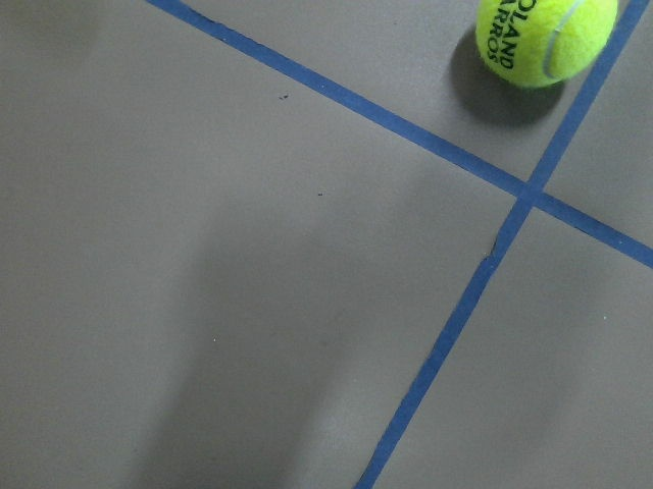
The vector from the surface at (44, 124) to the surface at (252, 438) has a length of 24.2 centimeters.
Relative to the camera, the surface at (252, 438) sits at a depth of 29.2 centimeters.
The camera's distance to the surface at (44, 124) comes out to 30.7 centimeters.
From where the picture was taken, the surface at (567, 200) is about 27.9 centimeters away.
